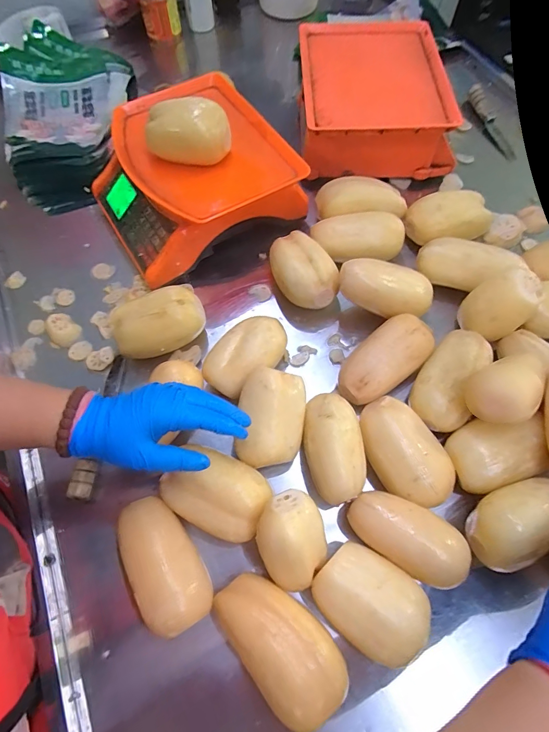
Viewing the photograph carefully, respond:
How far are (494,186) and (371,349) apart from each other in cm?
49.6

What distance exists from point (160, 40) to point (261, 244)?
686 mm

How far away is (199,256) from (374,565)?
1.563 feet

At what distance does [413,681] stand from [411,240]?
628mm

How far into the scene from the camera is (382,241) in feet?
1.84

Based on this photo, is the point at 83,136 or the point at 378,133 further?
the point at 83,136

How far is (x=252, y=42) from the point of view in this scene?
3.347 ft

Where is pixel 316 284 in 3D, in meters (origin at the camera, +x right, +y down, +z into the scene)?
(0.059, -0.113, 0.512)

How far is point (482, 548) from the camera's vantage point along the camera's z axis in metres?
0.39

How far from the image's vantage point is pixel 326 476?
0.41 m

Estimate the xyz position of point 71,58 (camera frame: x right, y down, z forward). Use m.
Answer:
(-0.426, -0.645, 0.776)

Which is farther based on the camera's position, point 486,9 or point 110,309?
point 486,9

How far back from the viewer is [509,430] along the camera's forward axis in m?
0.42

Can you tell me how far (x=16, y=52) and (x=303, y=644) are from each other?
3.591 ft

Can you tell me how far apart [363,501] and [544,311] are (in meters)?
0.36

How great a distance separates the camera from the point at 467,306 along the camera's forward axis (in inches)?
20.14

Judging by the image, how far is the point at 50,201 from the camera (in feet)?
2.17

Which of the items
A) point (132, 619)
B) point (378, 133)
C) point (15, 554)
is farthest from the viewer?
point (378, 133)

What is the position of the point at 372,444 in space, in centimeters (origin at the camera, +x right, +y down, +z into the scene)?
(11.5, 9.2, 43.5)

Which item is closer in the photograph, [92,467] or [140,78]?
[92,467]

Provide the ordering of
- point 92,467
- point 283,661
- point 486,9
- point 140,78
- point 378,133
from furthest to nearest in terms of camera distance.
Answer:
point 486,9 > point 140,78 > point 378,133 > point 92,467 > point 283,661

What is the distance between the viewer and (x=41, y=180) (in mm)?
654

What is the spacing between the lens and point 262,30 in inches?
39.06
